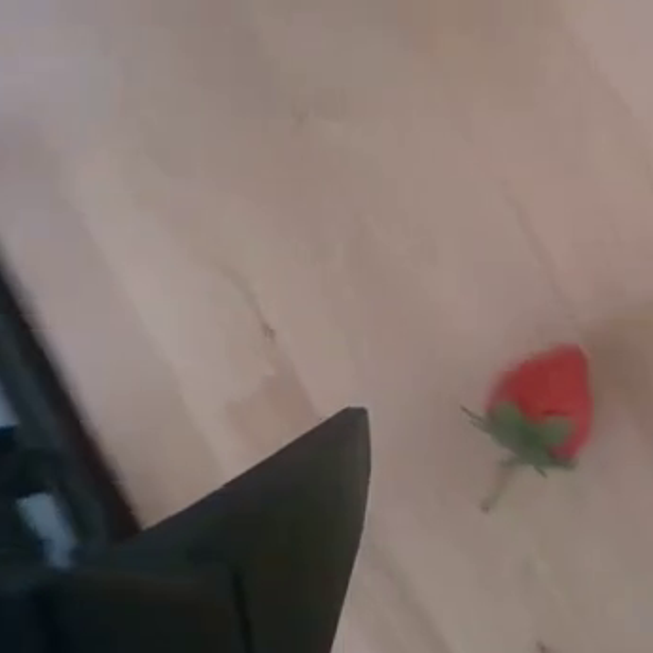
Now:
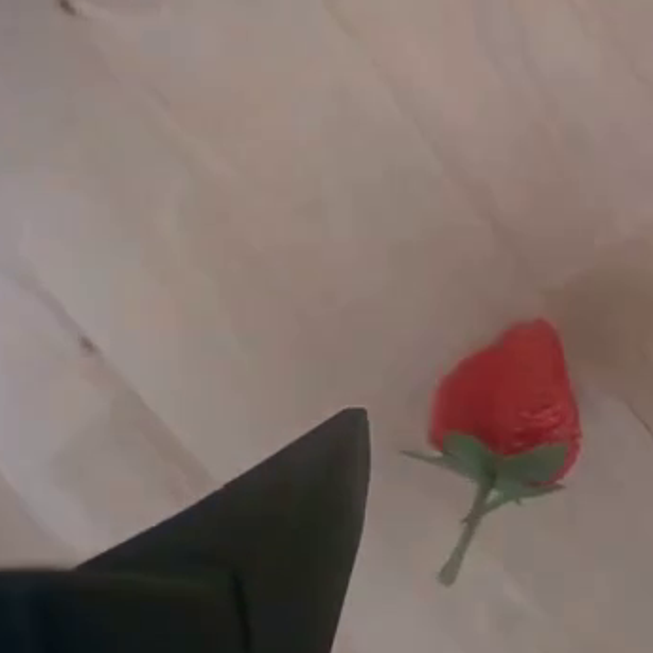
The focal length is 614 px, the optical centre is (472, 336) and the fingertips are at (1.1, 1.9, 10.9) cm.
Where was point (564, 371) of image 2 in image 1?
[584, 374]
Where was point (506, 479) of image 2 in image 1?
[533, 448]
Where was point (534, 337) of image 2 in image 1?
[567, 355]
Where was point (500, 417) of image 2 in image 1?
[535, 401]
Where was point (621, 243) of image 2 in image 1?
[639, 296]
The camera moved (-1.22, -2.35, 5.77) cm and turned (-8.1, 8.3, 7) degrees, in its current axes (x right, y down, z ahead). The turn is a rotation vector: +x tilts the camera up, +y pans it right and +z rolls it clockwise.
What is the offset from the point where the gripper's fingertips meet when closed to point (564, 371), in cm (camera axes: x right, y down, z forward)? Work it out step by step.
Same point in image 1: (584, 374)
Lens distortion: small
Corrected for the turn = (584, 374) rotated by (8.1, -8.3, -7) degrees = (493, 279)
Parallax in y = 279 - 371 = -92 px
Pixels from centre = 279 - 336 = -57 px
Depth = (focal length * move down - pixels from centre * move ahead) / parallax = (614 * (-2.35) - (-57) * 5.77) / (-92) = (-1442.9 - (-328.89)) / (-92) = -1114.01 / (-92) = 12.1 cm
Right of the camera = (x - centre x) * depth / focal length = (564 - 472) * 12.1 / 614 = 1.8 cm
Down from the camera = (y - centre y) * depth / focal length = (371 - 336) * 12.1 / 614 = 0.7 cm
Offset = (right, down, depth) - fingertips = (1.8, 0.7, 12.1) - (1.1, 1.9, 10.9) = (0.7, -1.2, 1.2) cm
Would the fingertips close on that exact spot? no
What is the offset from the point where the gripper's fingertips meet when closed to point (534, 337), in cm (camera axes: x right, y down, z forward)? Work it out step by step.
Same point in image 1: (567, 355)
Lens distortion: small
Corrected for the turn = (567, 355) rotated by (8.1, -8.3, -7) degrees = (474, 262)
Parallax in y = 262 - 337 = -75 px
Pixels from centre = 262 - 336 = -74 px
Depth = (focal length * move down - pixels from centre * move ahead) / parallax = (614 * (-2.35) - (-74) * 5.77) / (-75) = (-1442.9 - (-426.98)) / (-75) = -1015.92 / (-75) = 13.5 cm
Right of the camera = (x - centre x) * depth / focal length = (534 - 472) * 13.5 / 614 = 1.4 cm
Down from the camera = (y - centre y) * depth / focal length = (337 - 336) * 13.5 / 614 = 0.0 cm
Offset = (right, down, depth) - fingertips = (1.4, 0.0, 13.5) - (1.1, 1.9, 10.9) = (0.3, -1.9, 2.6) cm
Would the fingertips close on that exact spot? no
